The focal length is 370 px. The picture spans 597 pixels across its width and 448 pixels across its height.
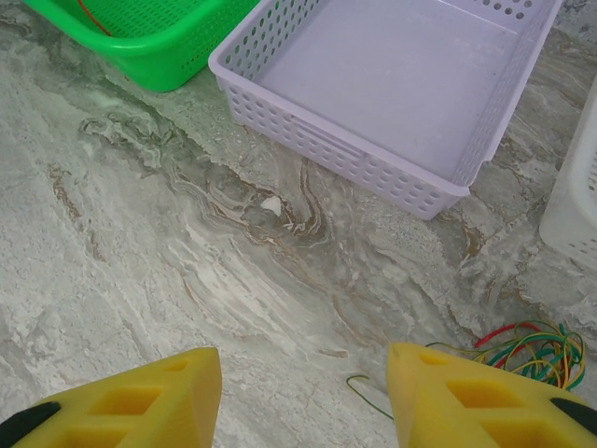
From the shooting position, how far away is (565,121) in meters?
0.42

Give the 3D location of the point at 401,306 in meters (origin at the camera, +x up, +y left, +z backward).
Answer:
(-0.074, -0.091, -0.327)

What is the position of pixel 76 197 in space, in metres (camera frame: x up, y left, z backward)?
(0.026, 0.218, -0.352)

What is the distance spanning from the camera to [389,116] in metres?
0.41

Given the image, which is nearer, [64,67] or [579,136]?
[579,136]

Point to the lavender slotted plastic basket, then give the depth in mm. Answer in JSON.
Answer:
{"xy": [336, 154], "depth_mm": 339}

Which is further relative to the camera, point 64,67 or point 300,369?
point 64,67

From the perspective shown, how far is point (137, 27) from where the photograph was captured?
435 mm

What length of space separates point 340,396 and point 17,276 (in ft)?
0.98

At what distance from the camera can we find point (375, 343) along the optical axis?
1.031 feet

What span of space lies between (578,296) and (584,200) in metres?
0.13

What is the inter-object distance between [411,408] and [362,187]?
0.31 meters

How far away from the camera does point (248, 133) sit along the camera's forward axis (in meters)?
0.39

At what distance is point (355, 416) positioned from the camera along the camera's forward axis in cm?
29.1

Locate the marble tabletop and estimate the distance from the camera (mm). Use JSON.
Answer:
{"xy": [187, 261], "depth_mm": 333}

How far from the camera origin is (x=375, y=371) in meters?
0.30

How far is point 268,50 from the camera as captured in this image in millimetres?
396

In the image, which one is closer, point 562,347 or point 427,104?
point 562,347

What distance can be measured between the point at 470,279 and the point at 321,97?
0.811 feet
